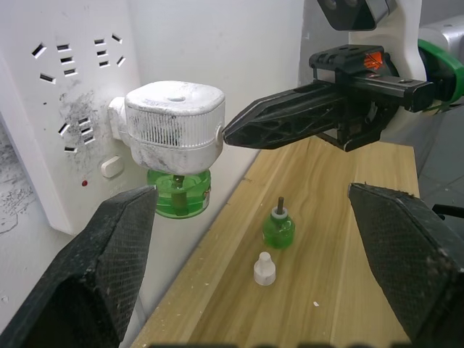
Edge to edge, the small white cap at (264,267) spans 25 millimeters.
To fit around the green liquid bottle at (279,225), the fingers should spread 40 millimeters.
